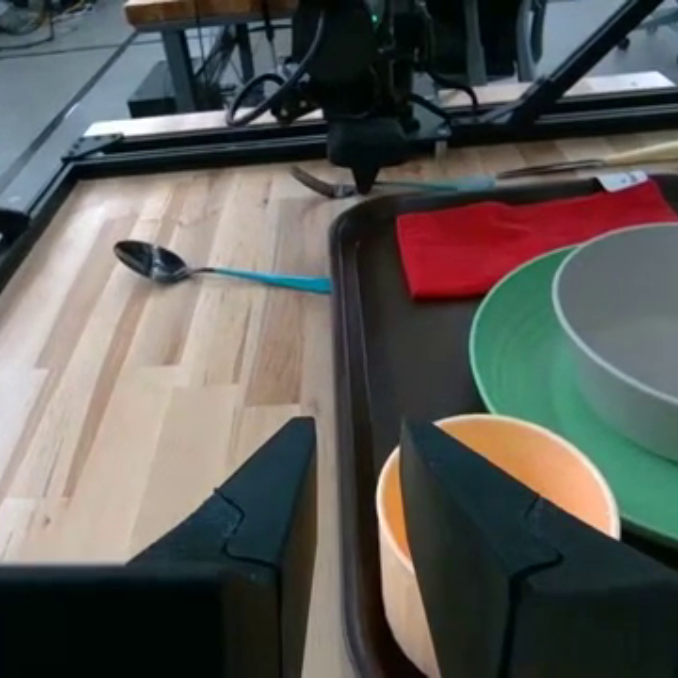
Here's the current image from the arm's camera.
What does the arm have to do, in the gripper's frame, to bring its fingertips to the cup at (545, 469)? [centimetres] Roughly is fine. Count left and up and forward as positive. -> -9, -8, 12
